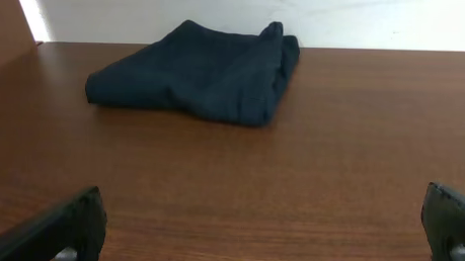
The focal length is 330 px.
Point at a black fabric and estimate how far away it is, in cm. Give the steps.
Position in the image: (212, 74)
Opposite edges: (95, 71), (291, 74)
Size in pixels = sqrt((291 - 95)^2 + (74 - 71)^2) = 196 px
Actual size: about 28.4 cm
Depth = focal length * actual size / size in pixels = 330 * 28.4 / 196 = 47.8 cm
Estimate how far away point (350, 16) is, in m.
0.593
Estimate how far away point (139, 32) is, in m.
0.665
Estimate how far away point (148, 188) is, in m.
0.329
